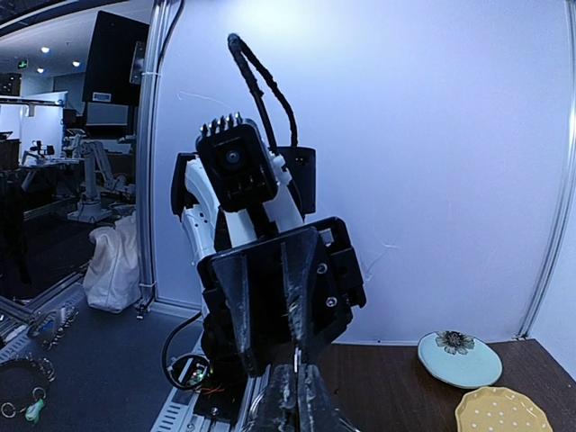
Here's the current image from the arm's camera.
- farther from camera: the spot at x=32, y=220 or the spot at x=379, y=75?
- The spot at x=32, y=220
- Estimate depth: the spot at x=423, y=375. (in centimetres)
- About 50.6 centimeters
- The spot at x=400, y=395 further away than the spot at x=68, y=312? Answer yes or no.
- No
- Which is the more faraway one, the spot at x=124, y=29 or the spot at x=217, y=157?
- The spot at x=124, y=29
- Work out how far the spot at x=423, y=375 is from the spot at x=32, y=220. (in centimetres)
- About 410.2 centimeters
